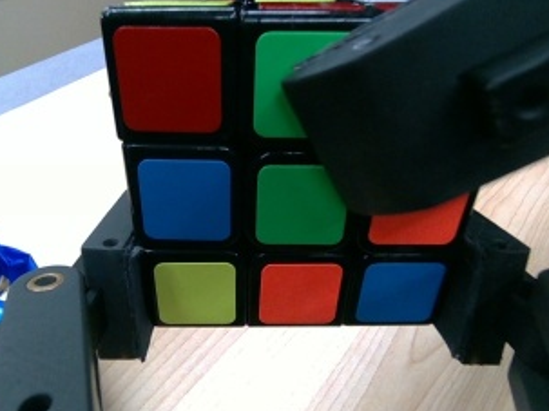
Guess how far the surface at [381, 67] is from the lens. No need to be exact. Approximately 4 centimeters
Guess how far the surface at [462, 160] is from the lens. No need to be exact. Approximately 5 centimeters
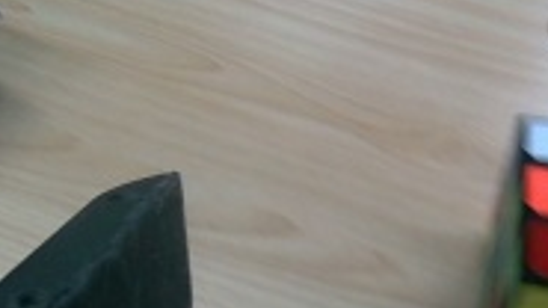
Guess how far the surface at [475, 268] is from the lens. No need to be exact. Approximately 21 centimeters
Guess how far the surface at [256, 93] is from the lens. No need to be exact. Approximately 27 centimeters
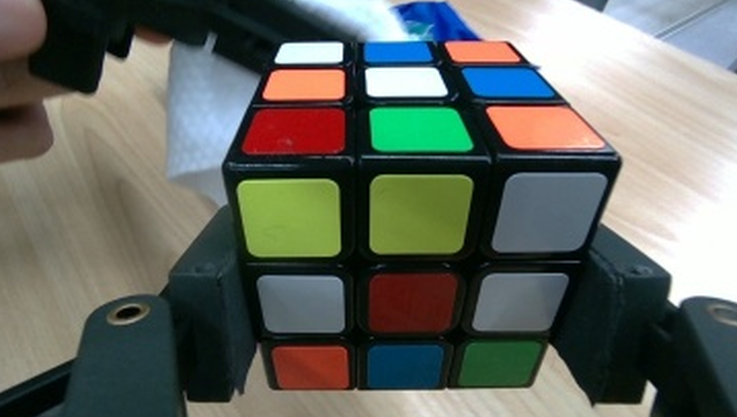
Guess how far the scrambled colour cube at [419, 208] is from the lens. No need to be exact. Approximately 7 centimeters
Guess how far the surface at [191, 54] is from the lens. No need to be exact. Approximately 15 centimeters
